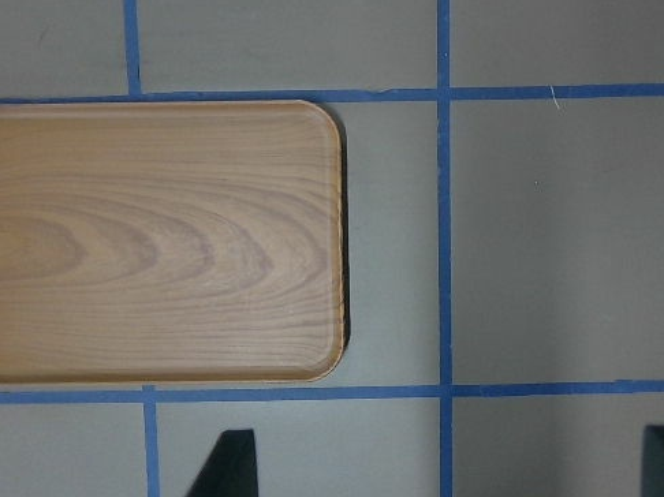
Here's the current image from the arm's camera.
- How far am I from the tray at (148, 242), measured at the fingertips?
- roughly 408 mm
